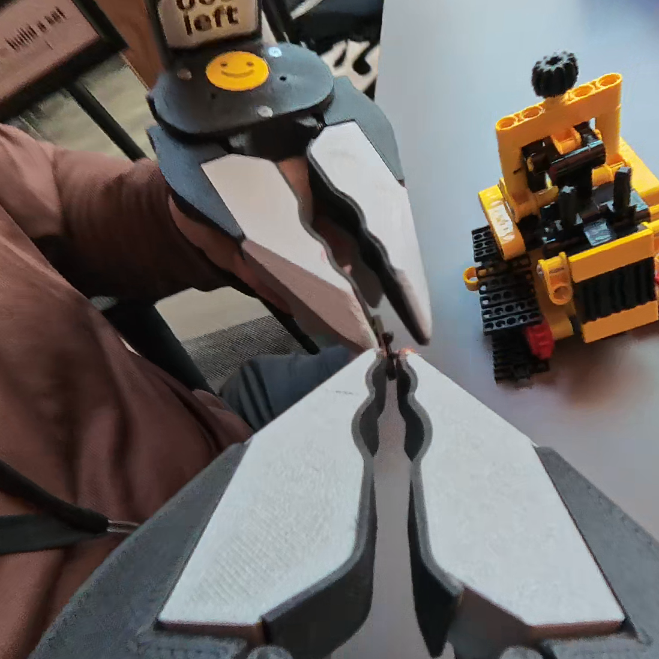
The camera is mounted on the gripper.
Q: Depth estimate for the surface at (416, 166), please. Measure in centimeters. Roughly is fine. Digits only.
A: 31
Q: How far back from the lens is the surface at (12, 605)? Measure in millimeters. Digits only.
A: 211
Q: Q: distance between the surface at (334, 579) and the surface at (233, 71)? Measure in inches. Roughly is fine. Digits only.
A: 9
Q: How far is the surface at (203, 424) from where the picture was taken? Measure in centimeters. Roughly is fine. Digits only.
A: 35
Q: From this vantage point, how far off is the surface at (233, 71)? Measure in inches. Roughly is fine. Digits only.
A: 9
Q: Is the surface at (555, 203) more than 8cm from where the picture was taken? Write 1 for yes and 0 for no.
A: 1
